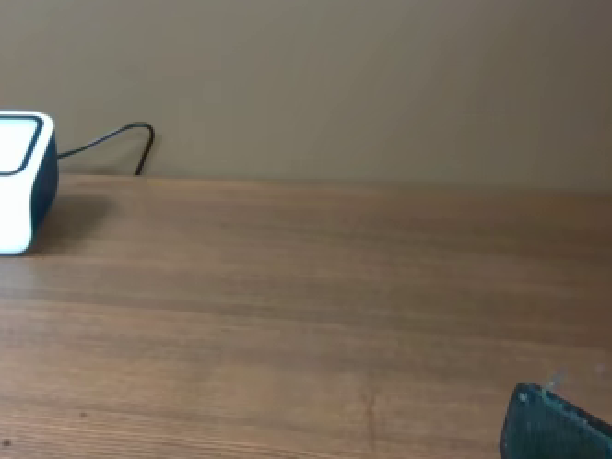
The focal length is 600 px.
Q1. Is pixel (435, 343) nearer to the camera than pixel (585, 37), or the other way round?
[A] pixel (585, 37)
[B] pixel (435, 343)
A1. [B] pixel (435, 343)

Q2. Need depth of pixel (317, 306) from the camera.
[A] 44.4 cm
[B] 83.1 cm
A2. [A] 44.4 cm

Q3. Of the two, pixel (603, 454) and pixel (566, 353), which one is farther back?
[A] pixel (603, 454)
[B] pixel (566, 353)
A3. [B] pixel (566, 353)

Q4. What's the camera-distance offset of pixel (212, 59) beyond pixel (80, 382)?
[A] 22.1 cm
[B] 10.4 cm
[C] 4.9 cm
A4. [A] 22.1 cm

Q5. Taking depth into account, what's the distance between pixel (585, 37) and pixel (435, 343)?
[A] 34.8 cm
[B] 50.6 cm
A5. [A] 34.8 cm

Q6. Judging from the image, how far is pixel (212, 59) from pixel (80, 382)?
[A] 23.0 cm
[B] 34.5 cm
A6. [B] 34.5 cm

